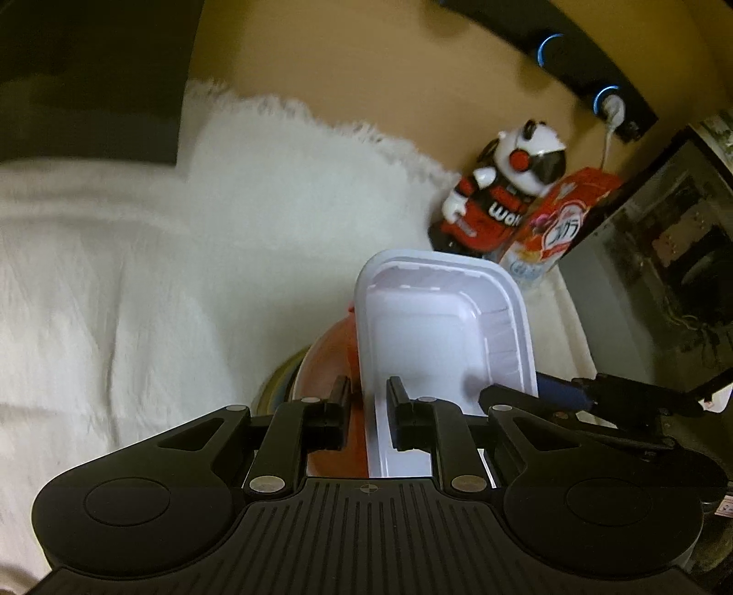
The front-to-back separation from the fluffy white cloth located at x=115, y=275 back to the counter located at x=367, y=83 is 10.9 cm.
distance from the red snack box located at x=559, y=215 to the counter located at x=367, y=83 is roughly 31.4 cm
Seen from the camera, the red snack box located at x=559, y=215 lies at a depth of 42.1 cm.
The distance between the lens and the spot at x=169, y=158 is 27.6 cm.
